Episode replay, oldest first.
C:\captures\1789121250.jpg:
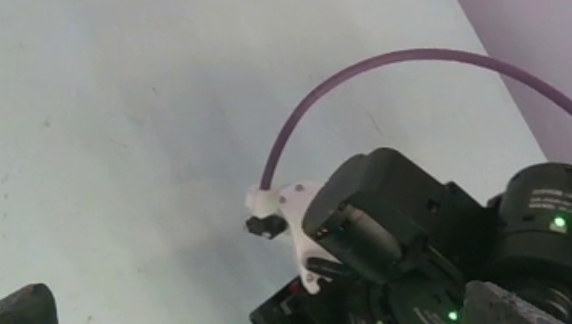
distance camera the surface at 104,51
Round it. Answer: The camera is separated from the surface at 104,51 by 61 cm.
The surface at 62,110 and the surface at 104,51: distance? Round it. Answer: The direct distance between the surface at 62,110 and the surface at 104,51 works out to 8 cm.
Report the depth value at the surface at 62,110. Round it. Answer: The distance from the camera to the surface at 62,110 is 56 cm.
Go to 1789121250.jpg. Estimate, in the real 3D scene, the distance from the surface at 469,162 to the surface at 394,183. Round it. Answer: The distance separating the surface at 469,162 and the surface at 394,183 is roughly 45 cm.
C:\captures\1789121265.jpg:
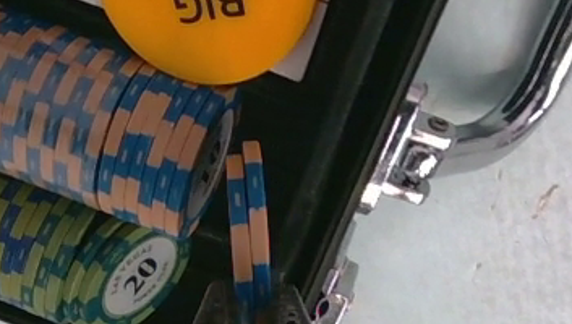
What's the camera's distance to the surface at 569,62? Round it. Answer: The surface at 569,62 has a depth from the camera of 16 cm.
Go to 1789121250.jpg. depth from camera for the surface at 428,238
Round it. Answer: From the lens, the surface at 428,238 is about 36 cm away.
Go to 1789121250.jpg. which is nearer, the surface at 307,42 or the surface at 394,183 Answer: The surface at 307,42 and the surface at 394,183 differ in depth, and the closer of them is the surface at 394,183.
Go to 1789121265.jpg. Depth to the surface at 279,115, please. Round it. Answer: The photo places the surface at 279,115 at a depth of 16 cm.
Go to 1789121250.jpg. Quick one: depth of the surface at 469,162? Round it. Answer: The surface at 469,162 is at a depth of 79 cm.
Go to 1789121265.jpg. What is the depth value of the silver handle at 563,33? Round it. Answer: Measured from the camera, the silver handle at 563,33 is 16 cm away.
